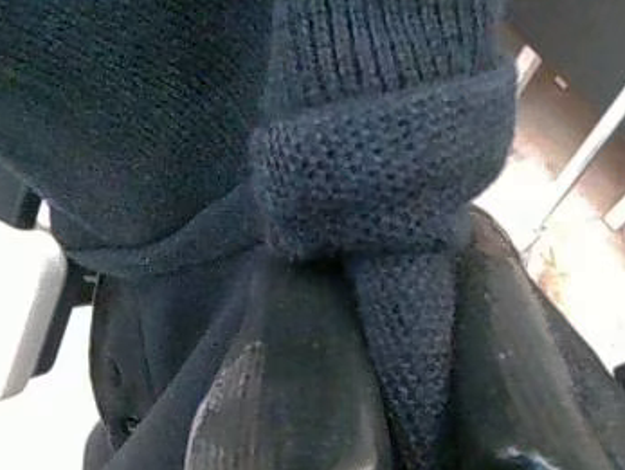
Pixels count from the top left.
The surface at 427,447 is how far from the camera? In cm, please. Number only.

6.0

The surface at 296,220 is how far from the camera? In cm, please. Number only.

6.6

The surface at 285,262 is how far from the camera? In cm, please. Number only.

6.9

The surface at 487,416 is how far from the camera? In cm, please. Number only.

5.7

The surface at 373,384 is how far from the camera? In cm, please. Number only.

6.0

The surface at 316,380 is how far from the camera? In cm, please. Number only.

5.8

